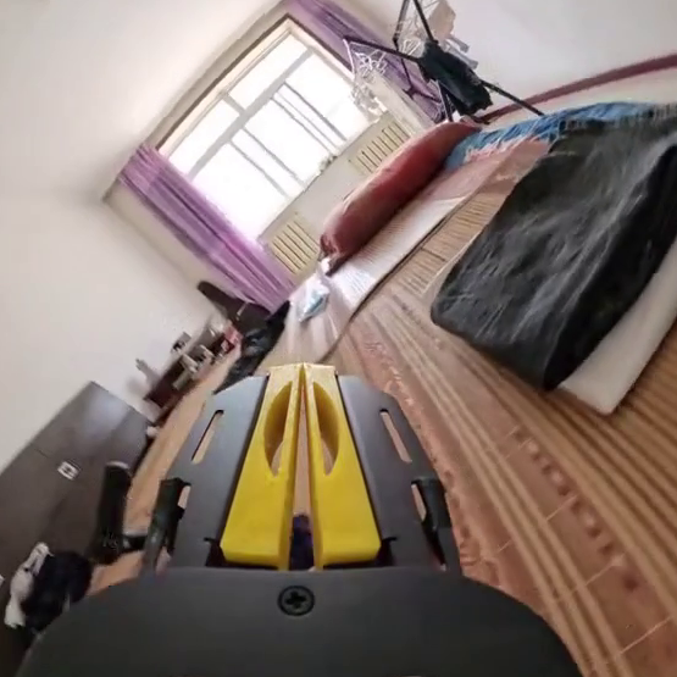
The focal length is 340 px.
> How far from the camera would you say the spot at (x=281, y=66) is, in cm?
Depth: 403.5 centimeters.
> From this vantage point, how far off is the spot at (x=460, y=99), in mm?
Its depth is about 2407 millimeters.
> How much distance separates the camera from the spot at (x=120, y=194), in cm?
The camera is 423.3 centimeters from the spot at (x=120, y=194).
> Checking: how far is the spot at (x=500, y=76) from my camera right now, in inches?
The depth is 108.5 inches.
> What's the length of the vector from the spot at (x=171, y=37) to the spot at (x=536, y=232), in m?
Roughly 4.553 meters.
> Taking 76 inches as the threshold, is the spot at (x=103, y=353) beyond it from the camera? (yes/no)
Yes
